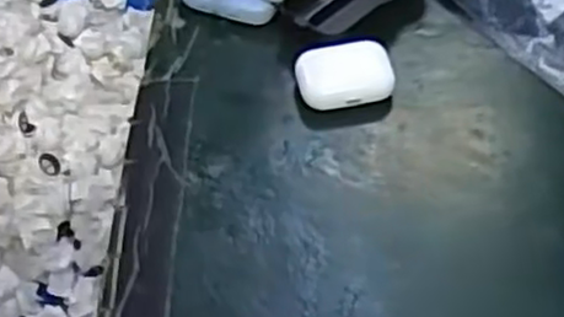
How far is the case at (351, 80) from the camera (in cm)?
53.5
